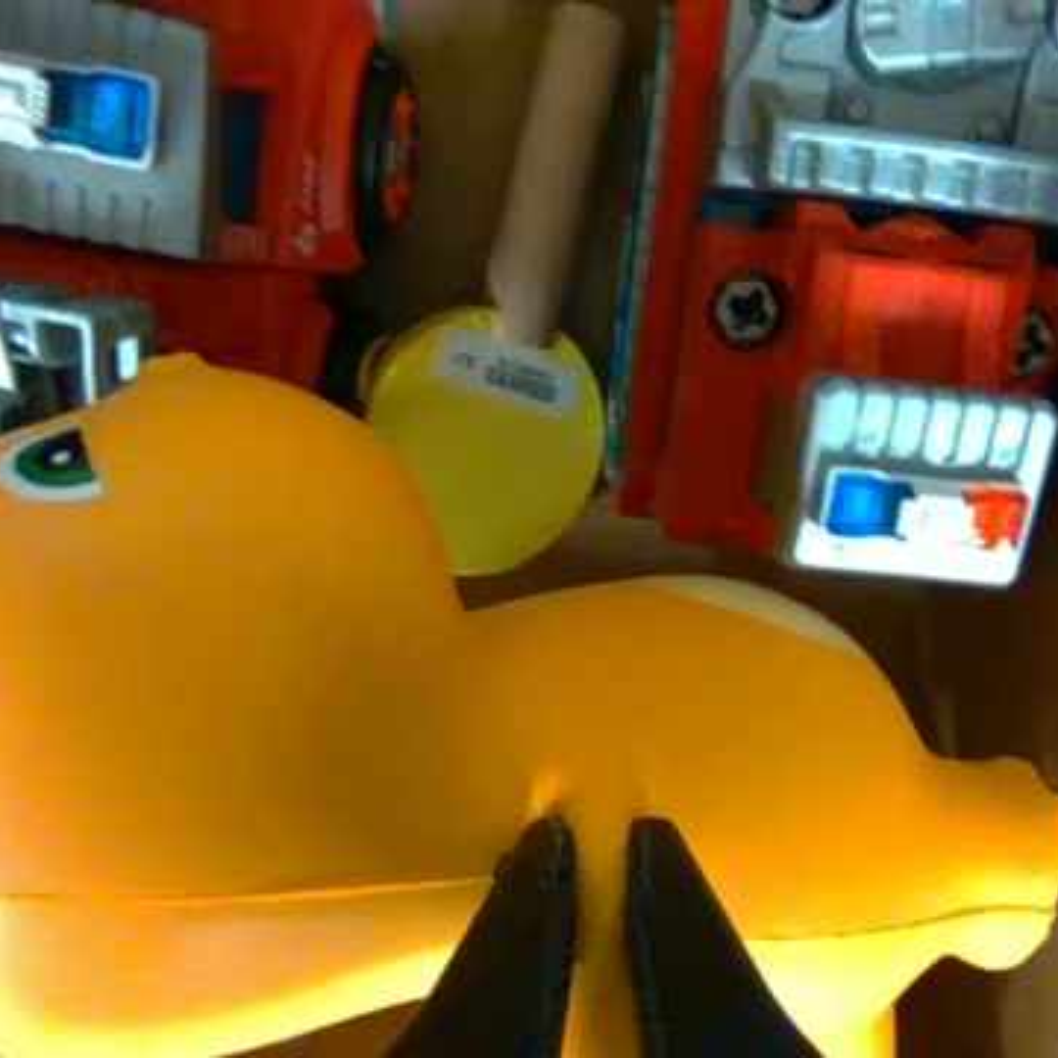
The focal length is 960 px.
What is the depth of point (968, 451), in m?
0.12
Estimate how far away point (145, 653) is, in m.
0.09
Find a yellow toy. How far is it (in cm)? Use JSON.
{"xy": [89, 630], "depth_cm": 9.2}
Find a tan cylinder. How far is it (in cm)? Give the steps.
Pixel: (580, 69)
Opposite edges: (516, 164), (588, 182)
Apparent span = √((588 − 516)² + (182 − 164)²) = 74 px
Actual span ≈ 1.3 cm
Distance from the camera = focal length × actual span ÷ apparent span = 960 × 1.3 ÷ 74 = 16.9 cm
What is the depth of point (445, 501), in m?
0.18
